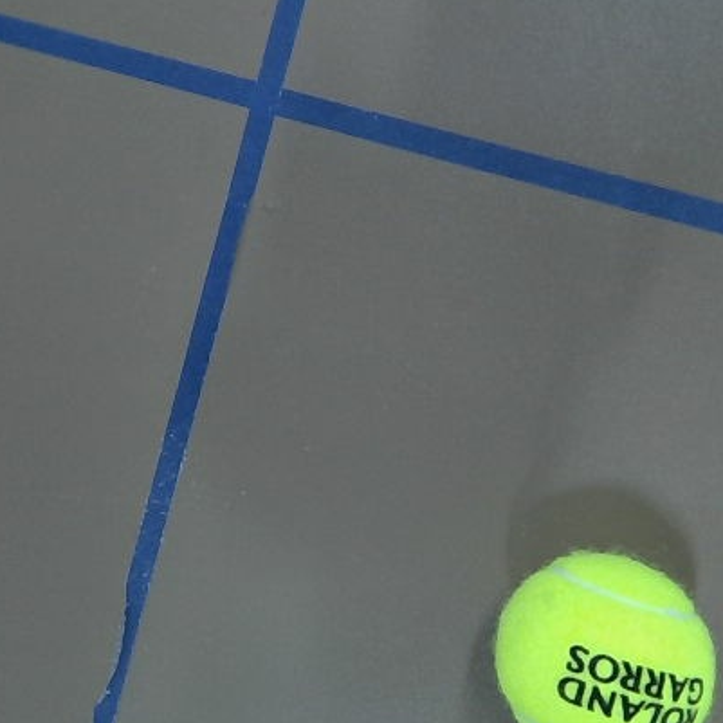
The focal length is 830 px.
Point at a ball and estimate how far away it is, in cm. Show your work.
Location: (606, 657)
Endpoints: (513, 709), (698, 616)
Apparent span = sqrt((698 - 513)^2 + (709 - 616)^2) = 207 px
Real span: about 6.0 cm
Depth = focal length * real span / apparent span = 830 * 6.0 / 207 = 24.1 cm
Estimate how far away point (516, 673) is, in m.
0.23
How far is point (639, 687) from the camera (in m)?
0.22
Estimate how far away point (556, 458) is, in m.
0.28
